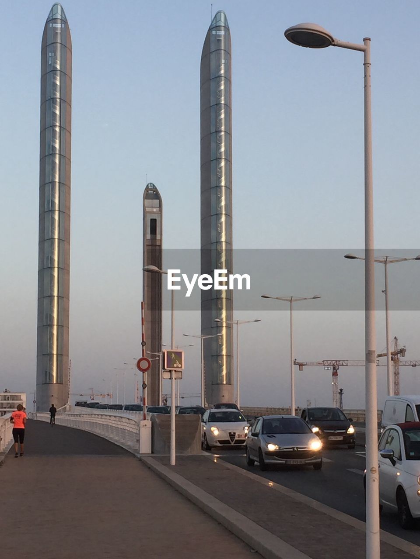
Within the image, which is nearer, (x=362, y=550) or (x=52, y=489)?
(x=362, y=550)

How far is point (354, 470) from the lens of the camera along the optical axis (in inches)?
966

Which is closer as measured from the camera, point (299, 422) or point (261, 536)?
point (261, 536)

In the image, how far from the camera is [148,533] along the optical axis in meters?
11.8

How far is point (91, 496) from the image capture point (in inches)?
659

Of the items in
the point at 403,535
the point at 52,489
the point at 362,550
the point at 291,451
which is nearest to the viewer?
the point at 362,550

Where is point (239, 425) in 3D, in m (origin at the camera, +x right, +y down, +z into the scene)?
(1.14, 5.63, 34.66)

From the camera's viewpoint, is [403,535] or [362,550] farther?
[403,535]

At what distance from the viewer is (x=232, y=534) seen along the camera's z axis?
38.9ft

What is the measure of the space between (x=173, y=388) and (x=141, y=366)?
248 centimetres

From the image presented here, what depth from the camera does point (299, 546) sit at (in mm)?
10219

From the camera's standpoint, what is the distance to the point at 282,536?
11023 mm

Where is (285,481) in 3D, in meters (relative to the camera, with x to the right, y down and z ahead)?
(1.79, 4.78, 21.31)

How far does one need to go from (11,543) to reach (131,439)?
2398 cm

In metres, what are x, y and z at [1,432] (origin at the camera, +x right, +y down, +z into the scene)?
(-7.02, 5.16, 30.39)

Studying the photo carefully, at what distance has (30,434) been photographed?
5019 centimetres

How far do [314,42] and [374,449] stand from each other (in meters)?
4.39

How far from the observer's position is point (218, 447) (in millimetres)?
36531

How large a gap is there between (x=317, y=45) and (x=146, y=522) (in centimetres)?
713

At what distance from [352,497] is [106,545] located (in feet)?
26.3

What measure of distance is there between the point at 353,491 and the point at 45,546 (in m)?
9.62

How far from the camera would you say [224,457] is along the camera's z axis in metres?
29.9

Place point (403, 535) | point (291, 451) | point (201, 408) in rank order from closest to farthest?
1. point (403, 535)
2. point (291, 451)
3. point (201, 408)
